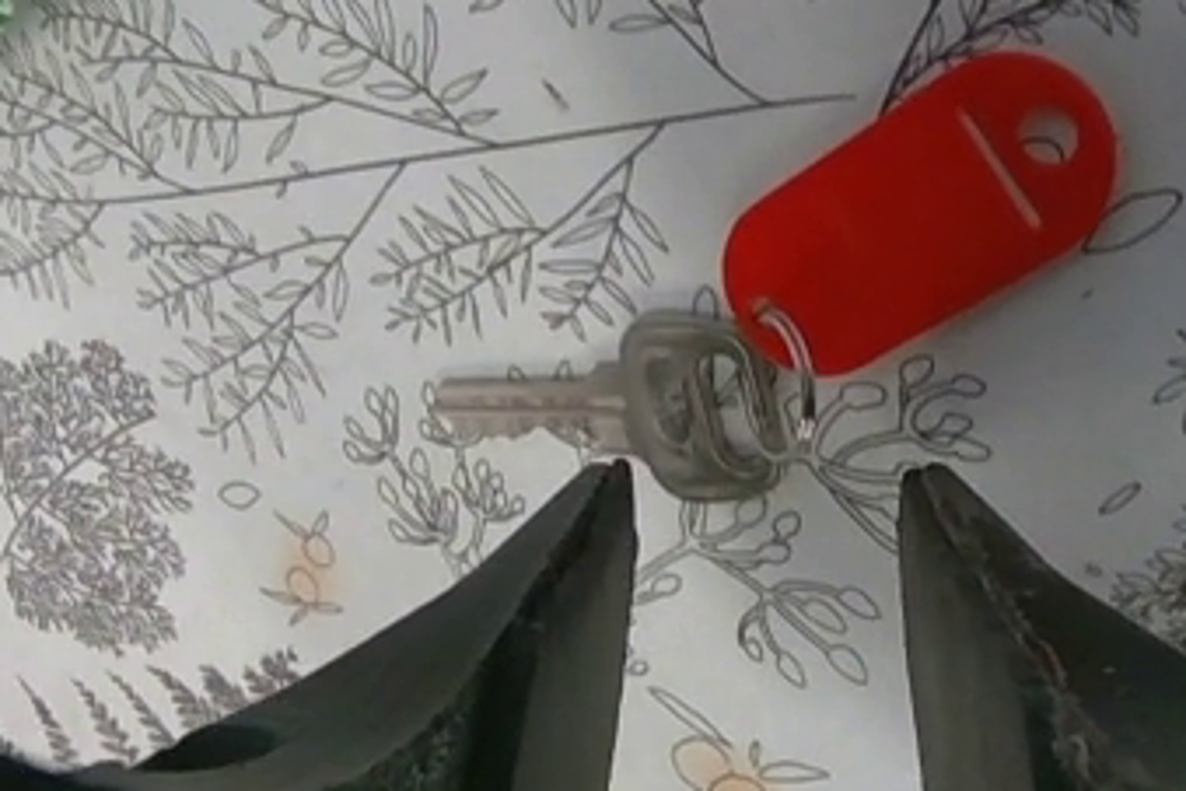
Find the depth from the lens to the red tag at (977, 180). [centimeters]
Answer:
Close to 14.2 cm.
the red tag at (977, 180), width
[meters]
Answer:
roughly 0.022 m
